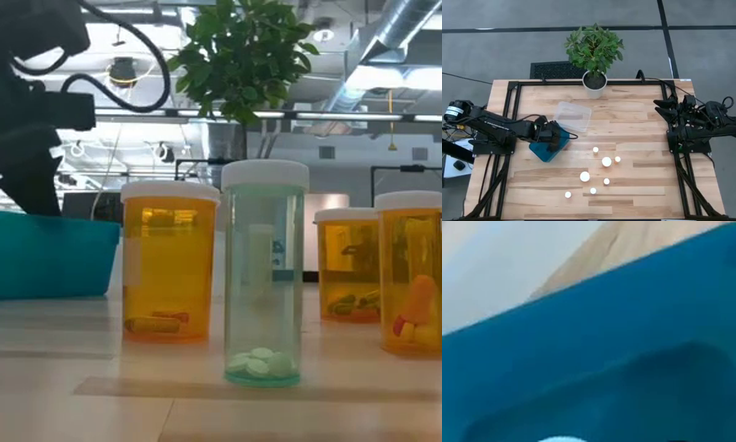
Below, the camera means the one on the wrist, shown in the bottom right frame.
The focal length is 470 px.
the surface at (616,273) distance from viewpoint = 107 millimeters
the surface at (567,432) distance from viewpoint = 164 millimeters
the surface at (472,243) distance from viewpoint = 188 millimeters
